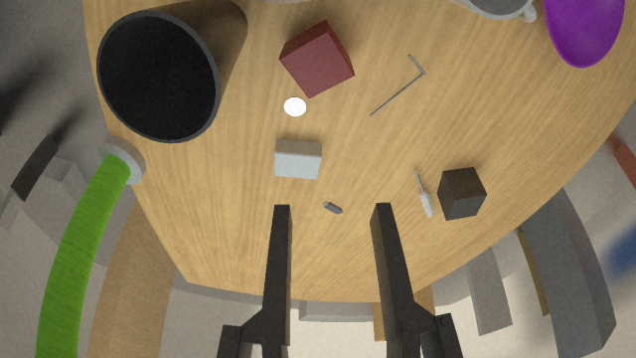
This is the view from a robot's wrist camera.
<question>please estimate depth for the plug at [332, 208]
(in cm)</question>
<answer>Approx. 38.0 centimeters.</answer>
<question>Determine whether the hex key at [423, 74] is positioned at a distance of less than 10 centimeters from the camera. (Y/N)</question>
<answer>N.</answer>
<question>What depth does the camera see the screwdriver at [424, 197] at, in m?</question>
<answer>Approx. 0.346 meters.</answer>
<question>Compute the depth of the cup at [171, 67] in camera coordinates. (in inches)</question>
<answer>Approx. 6.4 inches.</answer>
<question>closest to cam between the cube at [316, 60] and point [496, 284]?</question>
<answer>The cube at [316, 60].</answer>
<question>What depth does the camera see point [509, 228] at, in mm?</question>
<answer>Approx. 475 millimeters.</answer>
